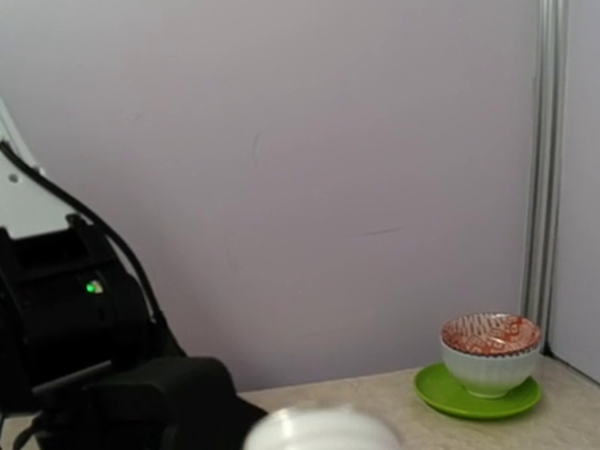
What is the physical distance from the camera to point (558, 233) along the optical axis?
0.927 metres

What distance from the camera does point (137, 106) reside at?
75.0cm

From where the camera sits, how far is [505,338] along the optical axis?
2.659ft

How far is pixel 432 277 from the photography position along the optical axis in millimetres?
911

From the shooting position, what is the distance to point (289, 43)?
2.584ft

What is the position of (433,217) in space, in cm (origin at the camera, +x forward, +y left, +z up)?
(89.5, -17.9, 1.0)

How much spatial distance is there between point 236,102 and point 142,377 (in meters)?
0.549

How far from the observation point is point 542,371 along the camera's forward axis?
33.48 inches

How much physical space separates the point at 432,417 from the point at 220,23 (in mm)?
508

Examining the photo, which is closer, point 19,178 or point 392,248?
point 19,178

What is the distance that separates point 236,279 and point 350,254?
151 mm

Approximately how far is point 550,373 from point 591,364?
0.074 m

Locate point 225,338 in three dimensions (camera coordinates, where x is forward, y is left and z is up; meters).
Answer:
(0.835, 0.093, -0.141)

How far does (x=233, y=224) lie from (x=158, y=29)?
244 mm

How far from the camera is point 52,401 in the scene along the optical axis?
294mm

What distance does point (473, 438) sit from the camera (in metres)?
0.682

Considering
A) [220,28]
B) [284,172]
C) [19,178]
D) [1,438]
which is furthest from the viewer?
[284,172]

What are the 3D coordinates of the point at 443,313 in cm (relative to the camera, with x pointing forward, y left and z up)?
(92.9, -20.0, -12.3)

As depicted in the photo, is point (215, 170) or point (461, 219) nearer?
point (215, 170)

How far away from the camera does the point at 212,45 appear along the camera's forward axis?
0.761 m

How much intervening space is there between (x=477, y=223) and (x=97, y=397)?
0.722 m

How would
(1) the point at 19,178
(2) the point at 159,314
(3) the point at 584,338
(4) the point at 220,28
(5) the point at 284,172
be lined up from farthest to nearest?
(3) the point at 584,338 > (5) the point at 284,172 > (4) the point at 220,28 > (2) the point at 159,314 > (1) the point at 19,178

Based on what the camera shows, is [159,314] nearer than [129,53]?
Yes
